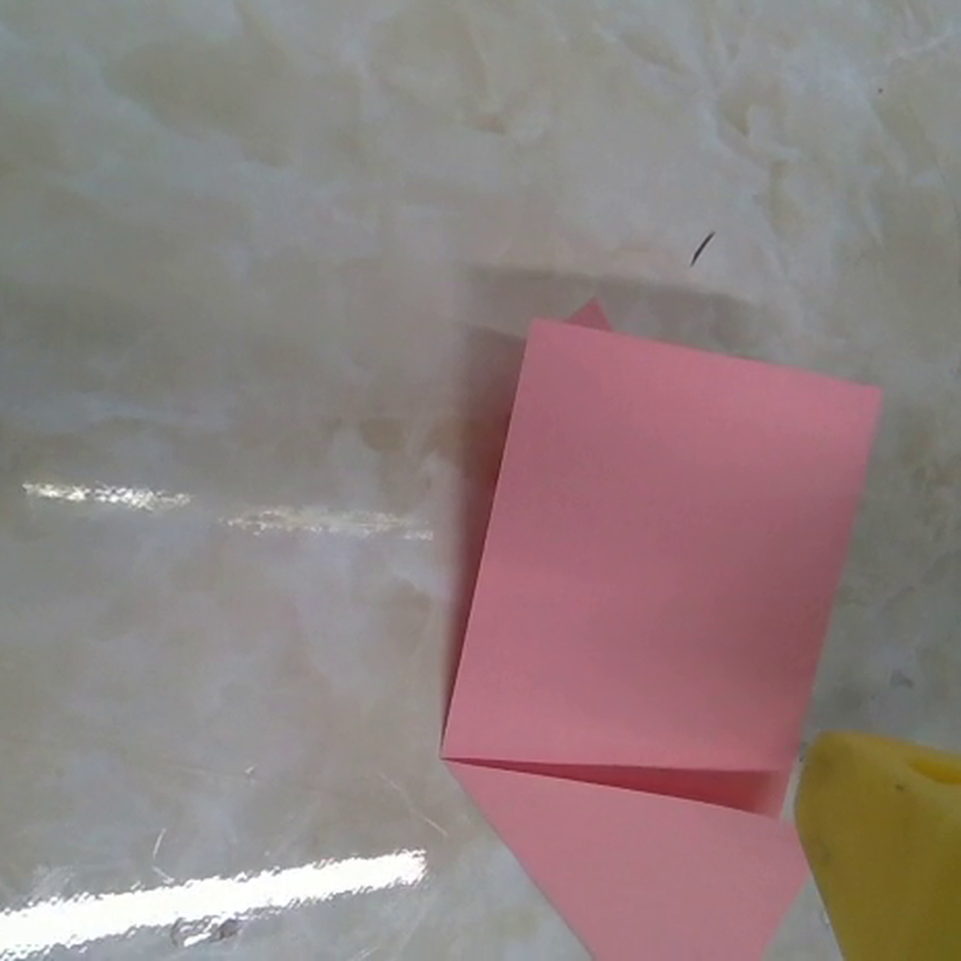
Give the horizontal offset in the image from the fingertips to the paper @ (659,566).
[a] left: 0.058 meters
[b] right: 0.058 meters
b
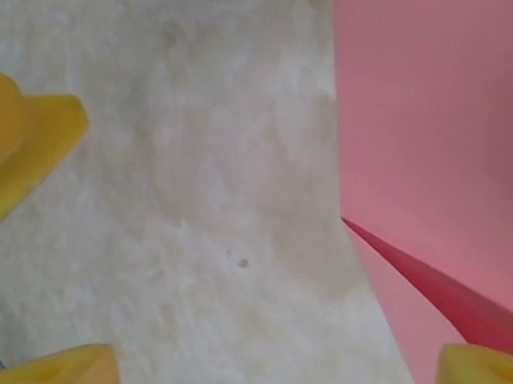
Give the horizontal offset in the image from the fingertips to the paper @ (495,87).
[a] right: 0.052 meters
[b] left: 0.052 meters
a
